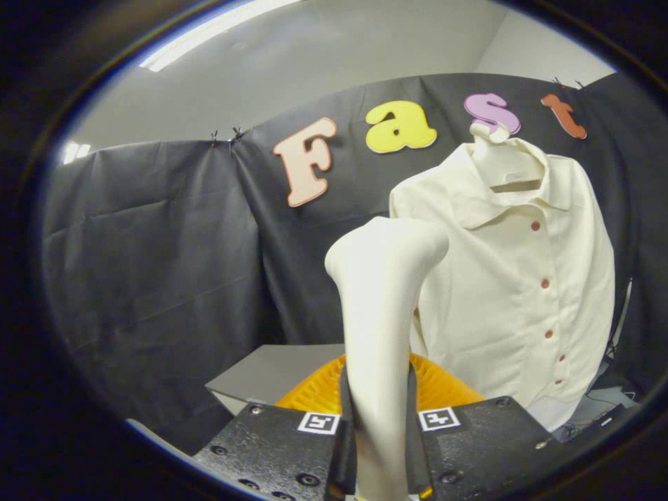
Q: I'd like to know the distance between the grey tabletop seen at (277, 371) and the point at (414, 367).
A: About 537 mm.
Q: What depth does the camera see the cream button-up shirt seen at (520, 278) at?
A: About 237 mm.
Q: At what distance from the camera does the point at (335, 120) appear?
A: About 722 mm.
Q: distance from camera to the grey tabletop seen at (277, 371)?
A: About 509 mm.
